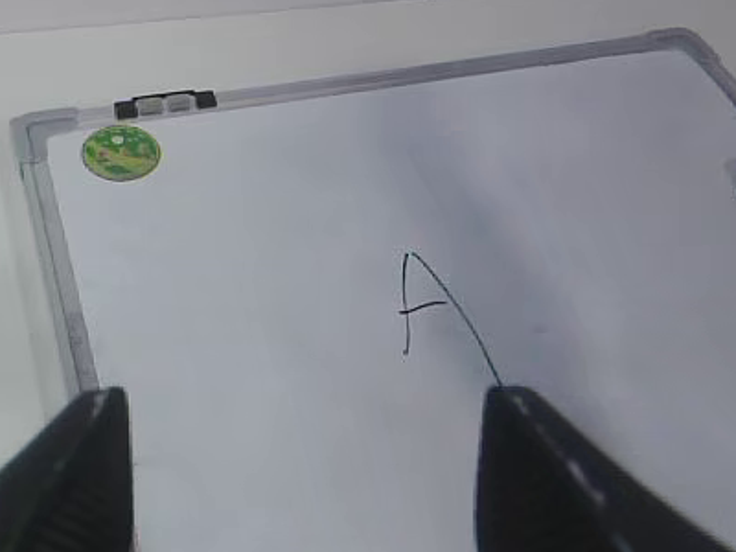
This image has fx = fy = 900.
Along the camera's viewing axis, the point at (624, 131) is 728mm out.
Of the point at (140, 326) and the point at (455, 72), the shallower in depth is the point at (140, 326).
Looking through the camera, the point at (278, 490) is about 499mm away.
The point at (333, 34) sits 745mm from the camera.
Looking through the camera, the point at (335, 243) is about 605mm away.
